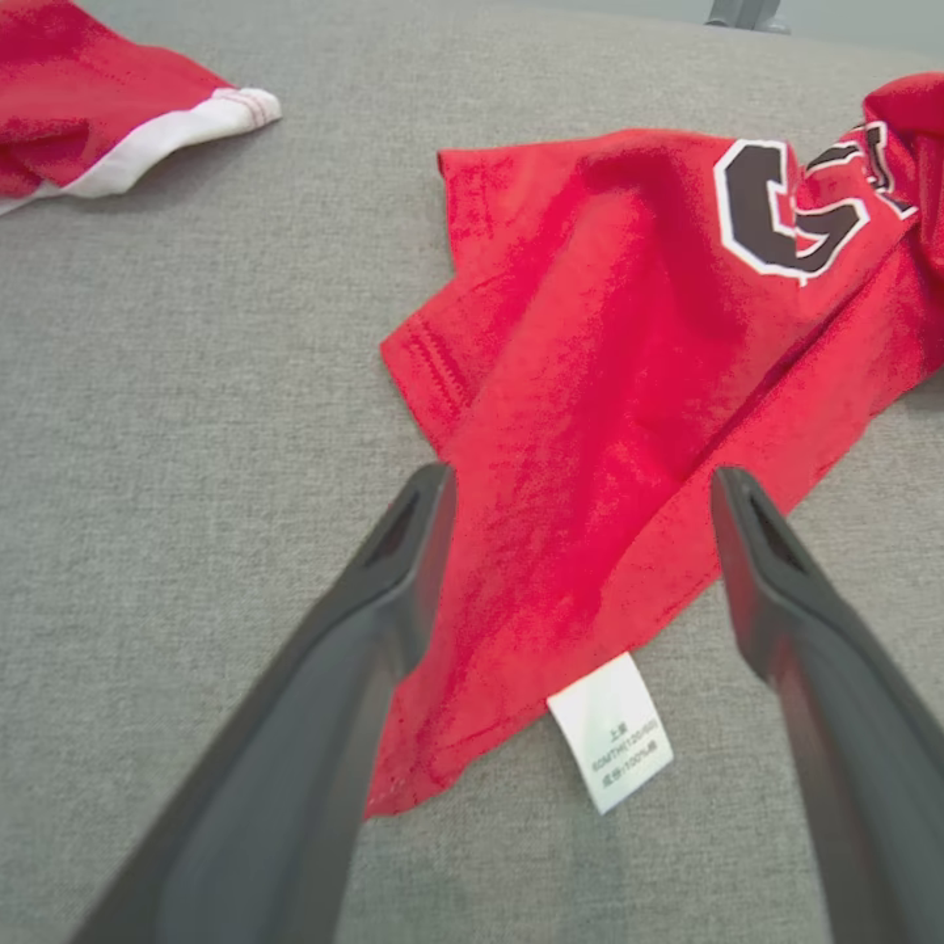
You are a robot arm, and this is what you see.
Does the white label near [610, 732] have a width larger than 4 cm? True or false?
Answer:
false
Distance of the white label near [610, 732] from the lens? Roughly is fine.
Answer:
~17 cm
